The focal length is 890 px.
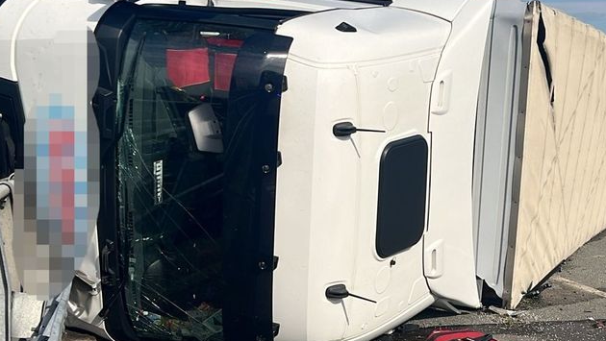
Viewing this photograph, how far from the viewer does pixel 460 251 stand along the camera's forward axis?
5.87 meters

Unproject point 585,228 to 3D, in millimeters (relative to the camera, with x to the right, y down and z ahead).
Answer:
(2936, 602, 9120)

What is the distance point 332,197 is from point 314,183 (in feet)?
0.46

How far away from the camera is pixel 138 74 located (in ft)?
16.4

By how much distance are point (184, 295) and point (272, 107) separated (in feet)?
3.91

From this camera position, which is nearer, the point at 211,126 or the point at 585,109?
the point at 211,126

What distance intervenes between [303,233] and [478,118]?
1823 mm

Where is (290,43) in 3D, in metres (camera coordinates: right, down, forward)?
(-0.06, -0.69, 4.83)

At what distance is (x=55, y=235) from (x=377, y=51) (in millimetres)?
2080

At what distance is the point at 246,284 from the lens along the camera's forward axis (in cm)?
488

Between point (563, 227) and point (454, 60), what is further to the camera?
point (563, 227)

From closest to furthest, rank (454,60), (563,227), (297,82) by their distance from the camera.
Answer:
1. (297,82)
2. (454,60)
3. (563,227)

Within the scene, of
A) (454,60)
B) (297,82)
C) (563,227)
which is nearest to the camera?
(297,82)

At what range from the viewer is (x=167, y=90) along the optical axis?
4985mm

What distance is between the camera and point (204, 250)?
16.3ft

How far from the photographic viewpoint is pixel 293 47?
4821 millimetres

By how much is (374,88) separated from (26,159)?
2.03 metres

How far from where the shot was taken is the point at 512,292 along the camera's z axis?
6181 millimetres

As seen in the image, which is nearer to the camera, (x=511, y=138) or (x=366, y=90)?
(x=366, y=90)

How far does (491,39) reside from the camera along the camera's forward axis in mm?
6040

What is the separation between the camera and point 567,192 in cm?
779

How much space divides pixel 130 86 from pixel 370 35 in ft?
4.57

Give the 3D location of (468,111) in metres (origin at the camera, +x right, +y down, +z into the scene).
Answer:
(1.11, -0.39, 5.86)
